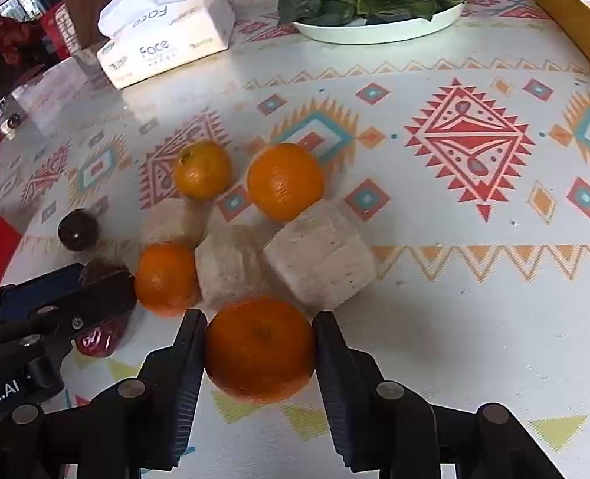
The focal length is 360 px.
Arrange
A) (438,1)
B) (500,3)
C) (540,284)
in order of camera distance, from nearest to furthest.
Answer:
(540,284) < (438,1) < (500,3)

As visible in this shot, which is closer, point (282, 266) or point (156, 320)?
point (282, 266)

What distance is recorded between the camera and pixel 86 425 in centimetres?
5.9

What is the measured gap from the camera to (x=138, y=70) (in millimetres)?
329

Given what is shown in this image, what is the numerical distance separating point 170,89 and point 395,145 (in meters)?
0.23

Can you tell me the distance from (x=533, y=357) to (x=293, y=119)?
0.616ft

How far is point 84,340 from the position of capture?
5.63 inches

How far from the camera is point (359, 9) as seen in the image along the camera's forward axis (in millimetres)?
250

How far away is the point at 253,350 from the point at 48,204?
0.26 metres

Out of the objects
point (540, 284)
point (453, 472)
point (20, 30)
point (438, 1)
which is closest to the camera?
point (453, 472)

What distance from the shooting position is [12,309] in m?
0.14

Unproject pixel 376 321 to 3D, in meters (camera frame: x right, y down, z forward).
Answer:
(0.032, 0.031, 0.135)

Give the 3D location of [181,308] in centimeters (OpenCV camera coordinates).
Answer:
(-4.7, 2.9, 14.6)

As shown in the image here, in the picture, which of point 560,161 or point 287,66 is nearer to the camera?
point 560,161

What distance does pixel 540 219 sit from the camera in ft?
0.44

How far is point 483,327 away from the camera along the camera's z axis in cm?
12.1

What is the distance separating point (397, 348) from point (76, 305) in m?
0.12

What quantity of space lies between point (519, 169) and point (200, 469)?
194 millimetres

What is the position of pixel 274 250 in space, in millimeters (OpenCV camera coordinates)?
(-7, 4, 125)

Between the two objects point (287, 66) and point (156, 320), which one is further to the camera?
point (287, 66)

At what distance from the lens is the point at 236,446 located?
12.0 centimetres

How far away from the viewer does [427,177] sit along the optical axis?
0.17 meters

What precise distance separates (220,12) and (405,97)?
0.773 feet
